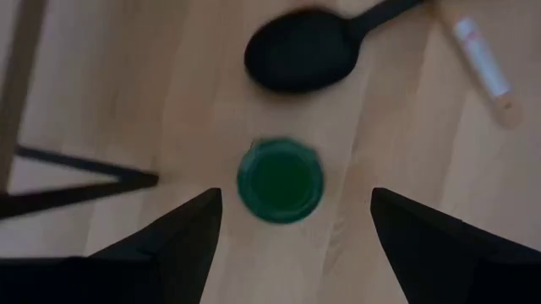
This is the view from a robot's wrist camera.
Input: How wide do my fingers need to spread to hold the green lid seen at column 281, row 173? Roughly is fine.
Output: 0.04 m
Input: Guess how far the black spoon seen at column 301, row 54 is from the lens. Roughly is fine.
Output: 0.22 m
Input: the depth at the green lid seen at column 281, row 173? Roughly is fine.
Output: 0.13 m
